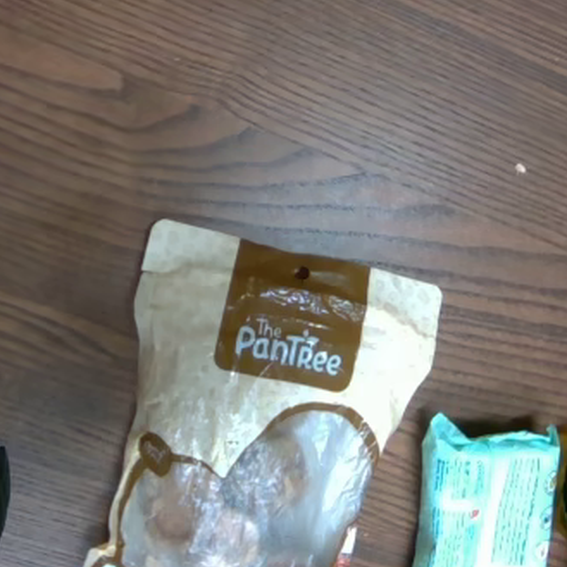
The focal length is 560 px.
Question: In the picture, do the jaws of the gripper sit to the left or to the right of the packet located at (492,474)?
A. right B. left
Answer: B.

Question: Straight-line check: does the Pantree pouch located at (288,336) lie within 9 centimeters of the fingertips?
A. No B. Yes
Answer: A.

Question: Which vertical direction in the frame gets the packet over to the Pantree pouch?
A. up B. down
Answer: A.

